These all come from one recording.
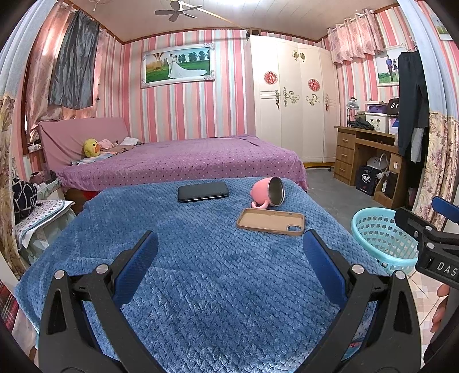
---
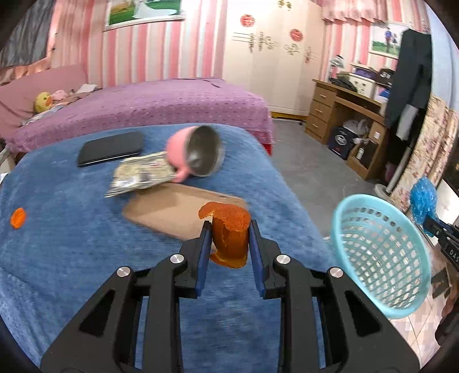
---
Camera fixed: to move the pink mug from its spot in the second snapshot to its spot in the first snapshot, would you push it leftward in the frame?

No.

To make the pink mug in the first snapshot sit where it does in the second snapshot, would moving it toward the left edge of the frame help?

Yes.

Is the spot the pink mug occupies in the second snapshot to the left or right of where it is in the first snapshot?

Left.

